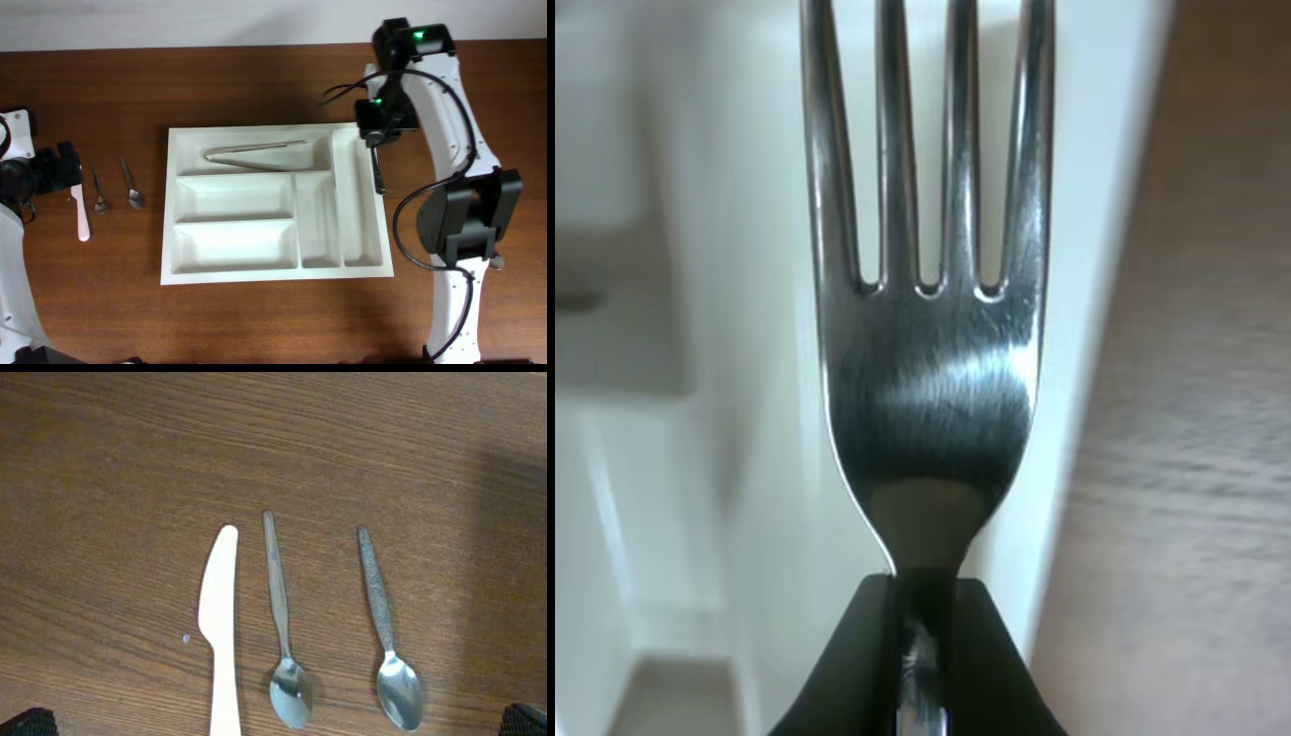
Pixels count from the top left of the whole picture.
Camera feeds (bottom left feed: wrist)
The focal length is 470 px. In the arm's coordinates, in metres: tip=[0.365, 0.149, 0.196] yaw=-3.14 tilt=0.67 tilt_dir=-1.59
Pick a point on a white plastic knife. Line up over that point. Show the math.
White plastic knife: at (222, 666)
Where the gripper would land: (273, 689)
Gap right in the image ≈ -0.033 m
Gap up in the image ≈ 0.014 m
Image right, in the arm's axes = (cos(yaw), sin(yaw)) = (cos(-3.14), sin(-3.14)) = (-1.000, -0.002)
Image up, in the arm's axes = (-sin(yaw), cos(yaw)) = (0.002, -1.000)
Move = gap right × image right + gap up × image up = -0.033 × (-1.000, -0.002) + 0.014 × (0.002, -1.000) = (0.033, -0.014) m
Goal = tip + move = (0.365, 0.149) + (0.033, -0.014) = (0.398, 0.135) m
Length of the move = √(0.033² + (-0.014)²) = 0.036 m
Lined up already (within 0.02 m)? 0.036 ≥ 0.02, so no
